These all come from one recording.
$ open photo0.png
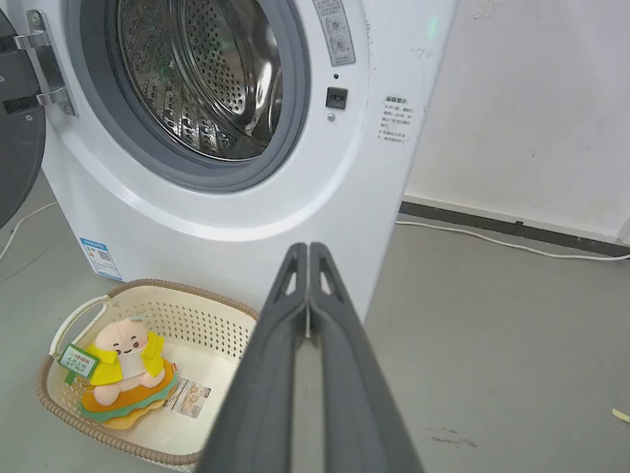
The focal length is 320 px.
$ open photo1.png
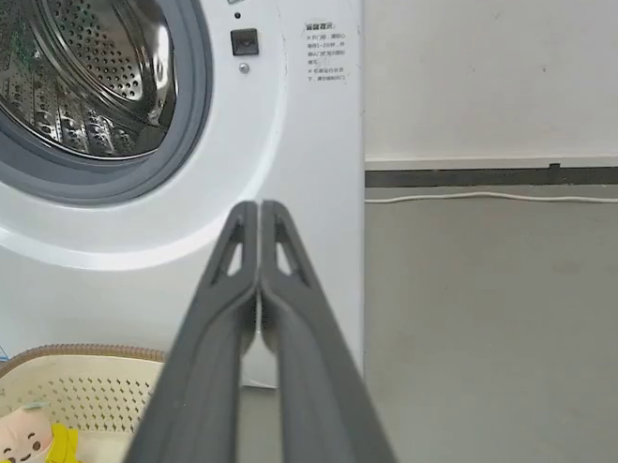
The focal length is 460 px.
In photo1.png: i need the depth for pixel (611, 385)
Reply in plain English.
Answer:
I'd estimate 65.6cm.
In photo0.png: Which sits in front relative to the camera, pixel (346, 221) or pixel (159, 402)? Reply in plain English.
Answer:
It's pixel (346, 221).
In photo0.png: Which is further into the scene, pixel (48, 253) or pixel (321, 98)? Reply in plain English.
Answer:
Pixel (48, 253), by depth.
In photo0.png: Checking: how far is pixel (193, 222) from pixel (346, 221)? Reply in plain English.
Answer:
Around 26.8cm, point to point.
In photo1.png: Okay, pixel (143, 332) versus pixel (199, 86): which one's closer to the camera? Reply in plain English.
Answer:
Looks like pixel (199, 86).
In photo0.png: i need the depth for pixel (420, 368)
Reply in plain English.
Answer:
Roughly 64.1cm from the viewpoint.
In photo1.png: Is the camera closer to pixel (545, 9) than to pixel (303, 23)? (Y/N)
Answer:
N
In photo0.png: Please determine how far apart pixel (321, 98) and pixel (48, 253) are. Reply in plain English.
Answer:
It's about 85.0cm.
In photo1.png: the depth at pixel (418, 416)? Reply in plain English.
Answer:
The depth is 63.4cm.
